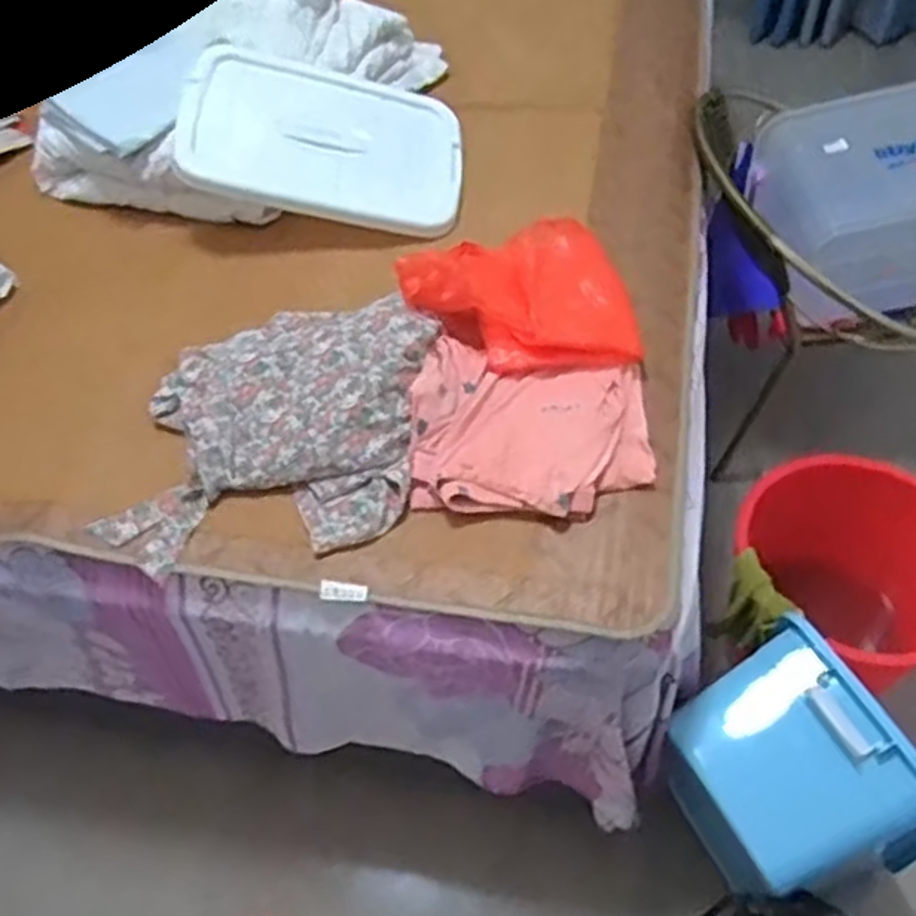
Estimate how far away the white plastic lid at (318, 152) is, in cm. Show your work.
Opposite edges: (178, 108), (462, 180)
Physical size: about 41.2 cm
Size in the image = sqrt((462 - 178)^2 + (180 - 108)^2) = 293 px
Focal length: about 900 px
Distance = focal length * physical size / size in the image = 900 * 41.2 / 293 = 126.6 cm
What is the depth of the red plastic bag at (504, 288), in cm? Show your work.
Opposite edges: (402, 295), (630, 297)
Physical size: about 28.1 cm
Size in the image = sqrt((630 - 402)^2 + (297 - 295)^2) = 228 px
Distance = focal length * physical size / size in the image = 900 * 28.1 / 228 = 110.9 cm
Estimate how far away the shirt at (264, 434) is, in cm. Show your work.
Opposite edges: (88, 528), (411, 473)
Physical size: about 36.9 cm
Size in the image = sqrt((411 - 88)^2 + (528 - 473)^2) = 328 px
Distance = focal length * physical size / size in the image = 900 * 36.9 / 328 = 101.2 cm
